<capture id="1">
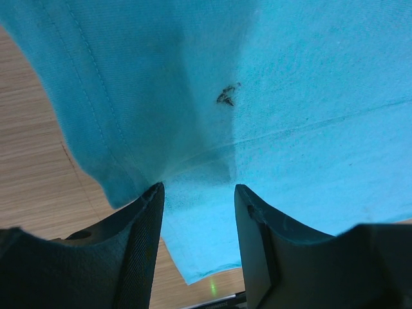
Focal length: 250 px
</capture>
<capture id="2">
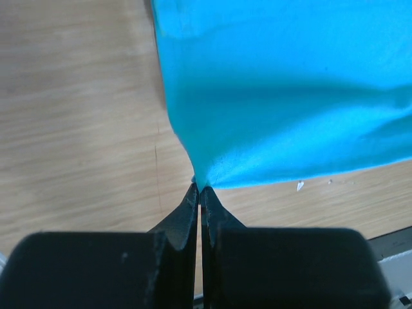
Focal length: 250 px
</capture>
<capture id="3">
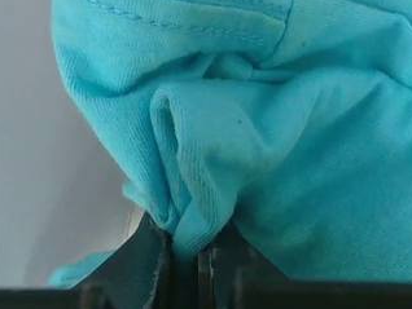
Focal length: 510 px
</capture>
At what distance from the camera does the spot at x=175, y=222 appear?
11 cm.

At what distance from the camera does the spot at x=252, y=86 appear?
12 cm.

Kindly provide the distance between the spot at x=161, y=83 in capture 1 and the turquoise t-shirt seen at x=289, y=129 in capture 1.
7 cm.

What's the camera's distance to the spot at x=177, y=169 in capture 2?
25 cm.

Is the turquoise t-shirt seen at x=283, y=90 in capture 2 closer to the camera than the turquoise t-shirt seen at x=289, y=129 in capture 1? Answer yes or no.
No.

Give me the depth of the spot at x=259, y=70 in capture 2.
21 cm.

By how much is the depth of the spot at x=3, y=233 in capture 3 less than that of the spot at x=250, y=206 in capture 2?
13 cm.

